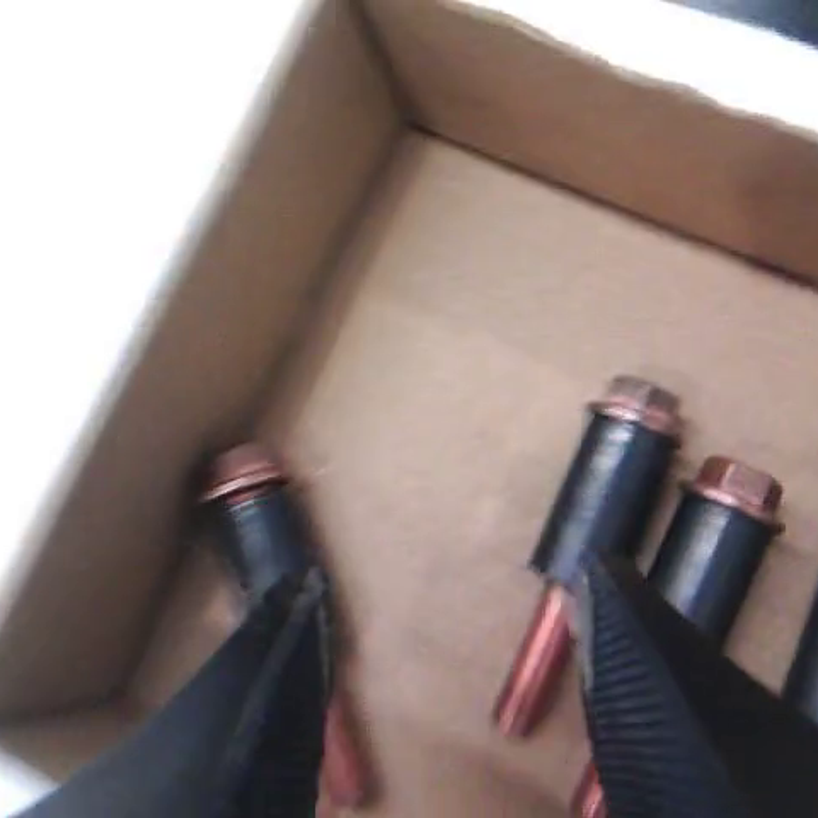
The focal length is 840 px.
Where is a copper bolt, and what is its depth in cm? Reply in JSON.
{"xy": [537, 668], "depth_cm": 19.5}
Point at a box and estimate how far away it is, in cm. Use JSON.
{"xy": [472, 222], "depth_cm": 23.6}
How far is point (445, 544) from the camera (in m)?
0.213
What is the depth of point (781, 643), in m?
0.199
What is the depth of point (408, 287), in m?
0.233
